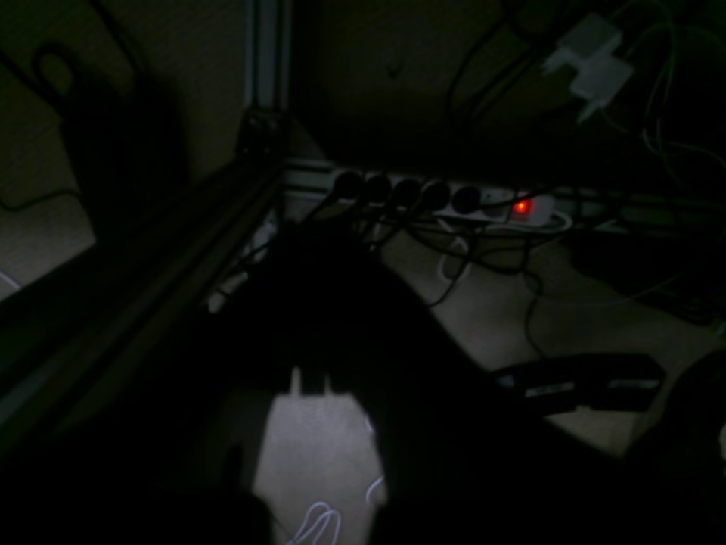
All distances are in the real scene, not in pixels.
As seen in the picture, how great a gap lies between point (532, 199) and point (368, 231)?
226 millimetres

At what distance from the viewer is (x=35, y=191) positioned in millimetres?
577

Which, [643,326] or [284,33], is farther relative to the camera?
[643,326]

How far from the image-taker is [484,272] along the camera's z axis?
0.656 meters

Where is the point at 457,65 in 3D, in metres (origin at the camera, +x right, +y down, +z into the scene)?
(0.119, -0.262, 0.540)

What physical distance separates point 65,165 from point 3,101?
113 mm

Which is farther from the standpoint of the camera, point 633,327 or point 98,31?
point 633,327

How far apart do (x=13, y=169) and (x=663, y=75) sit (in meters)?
0.900

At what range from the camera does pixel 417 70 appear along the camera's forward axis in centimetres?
54.0

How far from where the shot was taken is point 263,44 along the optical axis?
0.495m

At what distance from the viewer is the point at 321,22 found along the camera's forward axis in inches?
20.19

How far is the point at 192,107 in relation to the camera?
549mm

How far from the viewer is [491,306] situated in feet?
2.232

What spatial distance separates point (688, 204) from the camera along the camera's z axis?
597 mm

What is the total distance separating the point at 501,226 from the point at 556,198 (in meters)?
0.077

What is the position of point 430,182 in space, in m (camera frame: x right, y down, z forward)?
(0.090, -0.123, 0.578)

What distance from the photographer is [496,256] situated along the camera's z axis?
0.646m

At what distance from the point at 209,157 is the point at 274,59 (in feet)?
0.545

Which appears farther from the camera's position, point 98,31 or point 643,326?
point 643,326

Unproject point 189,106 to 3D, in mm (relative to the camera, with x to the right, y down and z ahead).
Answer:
(-238, -228, 548)

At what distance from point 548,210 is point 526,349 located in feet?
0.795
